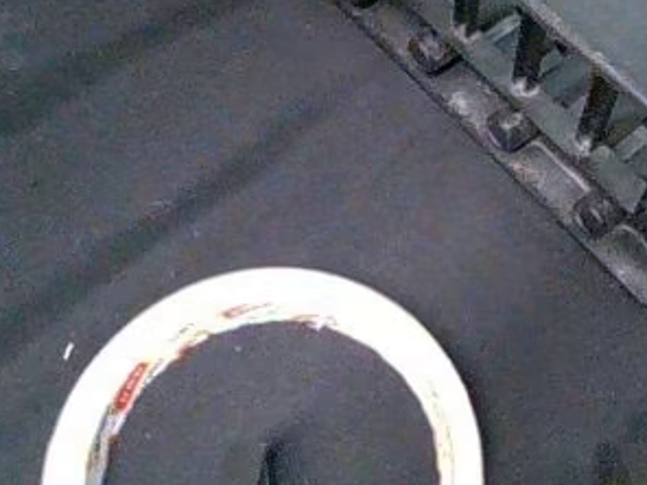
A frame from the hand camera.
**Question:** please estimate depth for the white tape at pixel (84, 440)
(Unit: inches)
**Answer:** It's about 7.7 inches away.

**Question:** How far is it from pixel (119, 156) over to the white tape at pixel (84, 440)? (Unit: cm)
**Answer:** About 8.1 centimetres.

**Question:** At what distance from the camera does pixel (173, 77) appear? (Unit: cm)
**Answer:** I'd estimate 25.1 centimetres.

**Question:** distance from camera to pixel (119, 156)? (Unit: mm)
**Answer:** It's roughly 241 millimetres from the lens.

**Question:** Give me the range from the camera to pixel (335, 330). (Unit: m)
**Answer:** Roughly 0.209 metres from the viewpoint.

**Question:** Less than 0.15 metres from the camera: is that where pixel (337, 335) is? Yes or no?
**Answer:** No.

